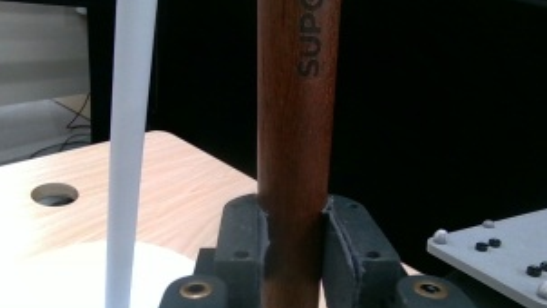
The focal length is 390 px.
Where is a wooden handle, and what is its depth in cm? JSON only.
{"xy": [297, 13], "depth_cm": 7.9}
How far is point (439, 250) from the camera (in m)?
0.157
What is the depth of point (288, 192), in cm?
9.1
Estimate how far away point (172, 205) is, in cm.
49.2
